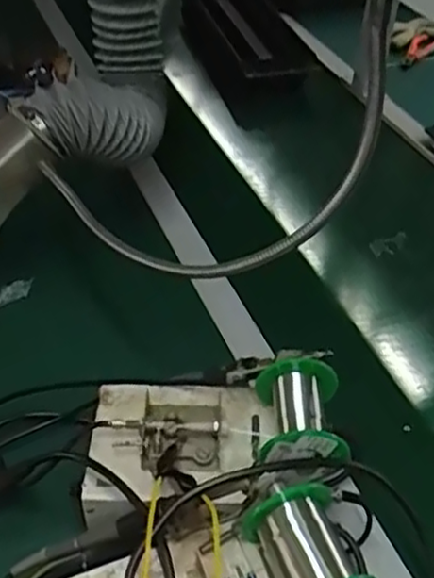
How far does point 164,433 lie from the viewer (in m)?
0.58

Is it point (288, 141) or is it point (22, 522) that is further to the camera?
point (288, 141)

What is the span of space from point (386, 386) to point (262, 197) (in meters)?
0.46

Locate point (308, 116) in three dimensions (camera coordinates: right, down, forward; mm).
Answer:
(166, -315, 1228)

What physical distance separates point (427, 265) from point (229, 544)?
52.2 cm

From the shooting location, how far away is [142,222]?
0.92 m

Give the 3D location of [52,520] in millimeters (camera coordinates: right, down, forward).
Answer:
(-141, 197, 602)

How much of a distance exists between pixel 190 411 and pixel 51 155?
0.34m

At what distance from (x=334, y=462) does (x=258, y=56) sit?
968 mm

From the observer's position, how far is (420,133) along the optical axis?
3.688ft

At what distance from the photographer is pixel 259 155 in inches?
44.16

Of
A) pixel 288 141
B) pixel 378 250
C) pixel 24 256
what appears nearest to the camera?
pixel 24 256

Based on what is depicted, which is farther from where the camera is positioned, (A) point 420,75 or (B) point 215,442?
(A) point 420,75

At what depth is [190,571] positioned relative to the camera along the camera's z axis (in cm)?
51.1

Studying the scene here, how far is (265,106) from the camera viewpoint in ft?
4.01

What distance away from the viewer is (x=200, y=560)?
20.33 inches

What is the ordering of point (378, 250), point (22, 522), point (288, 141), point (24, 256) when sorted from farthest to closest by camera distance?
point (288, 141) > point (378, 250) > point (24, 256) > point (22, 522)

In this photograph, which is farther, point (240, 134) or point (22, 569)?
point (240, 134)

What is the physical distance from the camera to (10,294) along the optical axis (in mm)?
813

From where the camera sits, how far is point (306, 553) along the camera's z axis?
47.2 cm

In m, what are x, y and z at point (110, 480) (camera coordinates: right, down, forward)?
(-0.086, 0.154, 0.565)

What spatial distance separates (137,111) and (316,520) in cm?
50.8

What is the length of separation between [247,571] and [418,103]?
104.1 centimetres
